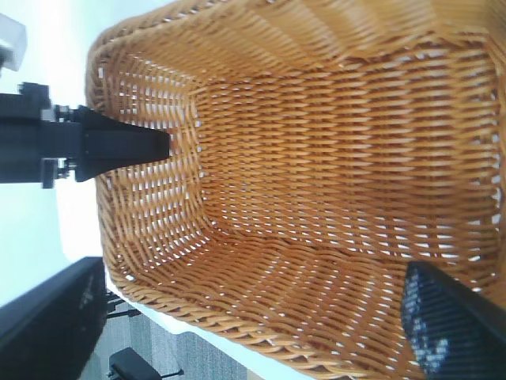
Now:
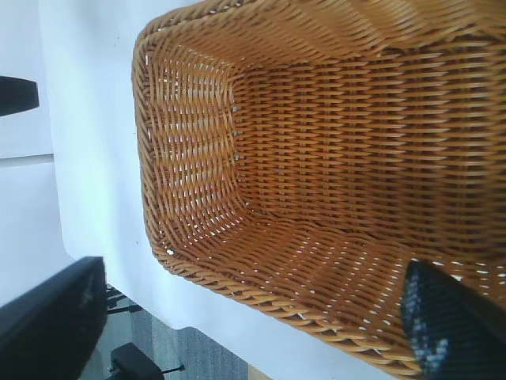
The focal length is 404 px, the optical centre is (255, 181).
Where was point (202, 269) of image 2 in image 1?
[163, 295]
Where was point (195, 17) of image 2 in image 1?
[149, 25]
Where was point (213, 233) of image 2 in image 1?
[176, 256]
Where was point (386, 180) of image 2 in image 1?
[354, 193]
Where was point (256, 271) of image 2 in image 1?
[222, 294]
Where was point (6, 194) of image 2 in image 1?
out of view
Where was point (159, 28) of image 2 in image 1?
[112, 39]
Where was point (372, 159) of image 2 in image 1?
[340, 172]
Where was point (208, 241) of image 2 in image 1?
[171, 265]
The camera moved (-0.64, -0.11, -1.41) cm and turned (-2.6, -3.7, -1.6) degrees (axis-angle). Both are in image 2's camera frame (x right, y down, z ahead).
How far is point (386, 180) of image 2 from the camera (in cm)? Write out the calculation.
Same point in image 1: (354, 193)
Lens distortion: small
Corrected for the turn = (354, 193) rotated by (2.6, 3.7, 1.6) degrees = (382, 178)
Shift in x = 382 − 386 = -4 px, too small to triangulate
Estimated depth ≈ 25.9 cm
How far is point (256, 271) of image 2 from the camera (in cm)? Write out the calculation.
Same point in image 1: (222, 294)
Lens distortion: small
Corrected for the turn = (222, 294) rotated by (2.6, 3.7, 1.6) degrees = (246, 274)
Shift in x = 246 − 256 = -10 px
Pixels from centre = 246 − 255 = -9 px
Depth = (focal length × move right − pixels from centre × move ahead) ÷ shift = (404 × (-0.64) − (-9) × (-1.41)) ÷ (-10) = (-258.56 − 12.69) ÷ (-10) = -271.25 ÷ (-10) = 27.1 cm
